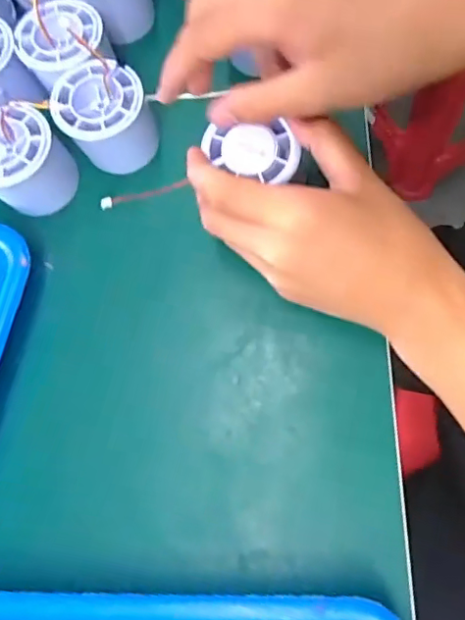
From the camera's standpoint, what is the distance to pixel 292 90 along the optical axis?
25.2 cm

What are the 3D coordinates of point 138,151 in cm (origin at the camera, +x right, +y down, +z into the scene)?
(-6.1, -10.7, 37.0)

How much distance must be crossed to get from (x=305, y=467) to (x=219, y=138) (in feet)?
0.643

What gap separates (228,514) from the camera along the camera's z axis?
32.5 cm

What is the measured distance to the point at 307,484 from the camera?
327mm

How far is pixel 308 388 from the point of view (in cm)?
33.4

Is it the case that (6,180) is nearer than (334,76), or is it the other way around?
(334,76)

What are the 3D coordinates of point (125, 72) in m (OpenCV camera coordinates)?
(-0.065, -0.146, 0.335)

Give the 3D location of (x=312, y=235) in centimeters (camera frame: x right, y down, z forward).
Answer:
(4.0, -3.6, 26.4)

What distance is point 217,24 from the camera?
238 mm

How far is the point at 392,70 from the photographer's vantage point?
233mm

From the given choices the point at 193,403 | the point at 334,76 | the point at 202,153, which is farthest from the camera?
the point at 193,403

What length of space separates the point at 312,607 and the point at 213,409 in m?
0.115

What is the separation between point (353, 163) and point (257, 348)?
5.03 inches

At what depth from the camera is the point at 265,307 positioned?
34.6 centimetres

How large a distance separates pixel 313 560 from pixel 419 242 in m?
0.185

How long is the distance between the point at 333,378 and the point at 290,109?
0.160m

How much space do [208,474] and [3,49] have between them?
0.290m

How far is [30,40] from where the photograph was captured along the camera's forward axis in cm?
34.8

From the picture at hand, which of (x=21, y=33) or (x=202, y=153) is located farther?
(x=21, y=33)

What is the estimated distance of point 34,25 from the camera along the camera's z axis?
350 mm

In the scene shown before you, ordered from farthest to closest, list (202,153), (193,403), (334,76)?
1. (193,403)
2. (202,153)
3. (334,76)

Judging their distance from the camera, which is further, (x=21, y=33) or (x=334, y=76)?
(x=21, y=33)
